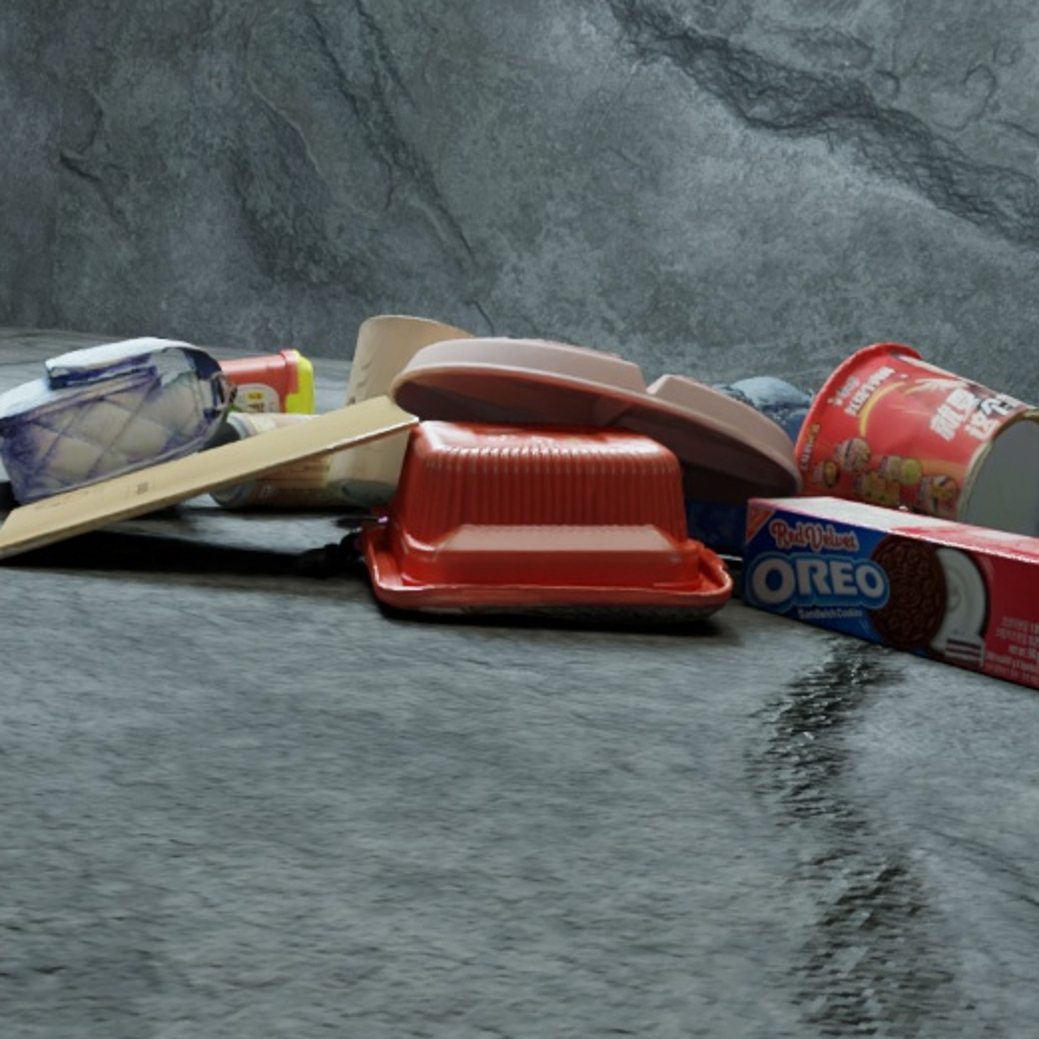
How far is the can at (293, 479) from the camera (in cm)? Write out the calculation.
Opposite edges: (211, 493), (331, 493)
Physical size parallel to the image plane ≈ 7.4 cm
Size in the image = 331 - 211 = 120 px
Focal length ≈ 1830 px
Depth = focal length × physical size / size in the image = 1830 × 7.4 / 120 = 112.8 cm
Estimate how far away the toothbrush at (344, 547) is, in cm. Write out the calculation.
Opposite edges: (309, 576), (377, 519)
Physical size parallel to the image plane ≈ 4.7 cm
Size in the image = √((377 - 309)² + (576 - 519)²) = 89 px
Depth = focal length × physical size / size in the image = 1830 × 4.7 / 89 = 96.6 cm
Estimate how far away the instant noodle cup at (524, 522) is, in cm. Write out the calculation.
Opposite edges: (358, 548), (722, 559)
Physical size parallel to the image plane ≈ 17.5 cm
Size in the image = √((722 - 358)² + (559 - 548)²) = 364 px
Depth = focal length × physical size / size in the image = 1830 × 17.5 / 364 = 88.0 cm
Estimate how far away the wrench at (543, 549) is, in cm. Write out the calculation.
Opposite edges: (368, 544), (723, 565)
Physical size parallel to the image plane ≈ 19.6 cm
Size in the image = √((723 - 368)² + (565 - 544)²) = 356 px
Depth = focal length × physical size / size in the image = 1830 × 19.6 / 356 = 100.8 cm
